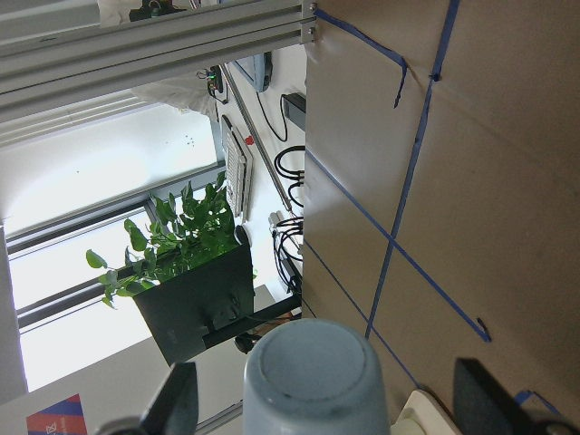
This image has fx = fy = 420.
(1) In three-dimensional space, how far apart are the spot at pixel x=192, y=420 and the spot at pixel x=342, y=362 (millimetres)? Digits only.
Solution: 60
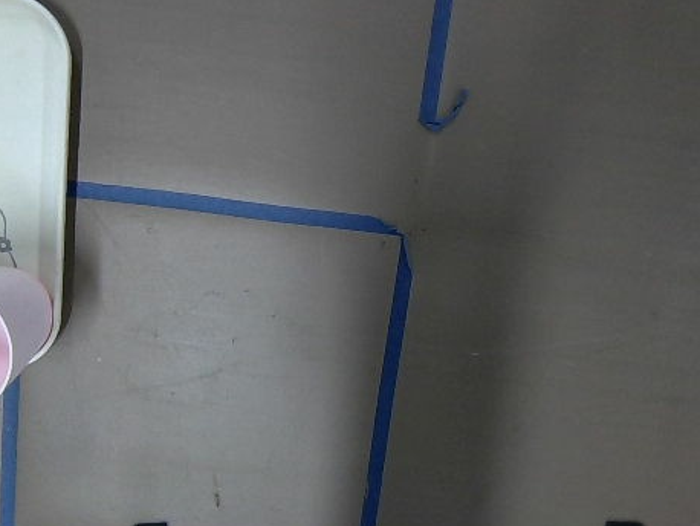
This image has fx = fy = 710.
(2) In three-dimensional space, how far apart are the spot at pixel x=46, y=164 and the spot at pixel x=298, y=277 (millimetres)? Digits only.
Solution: 166
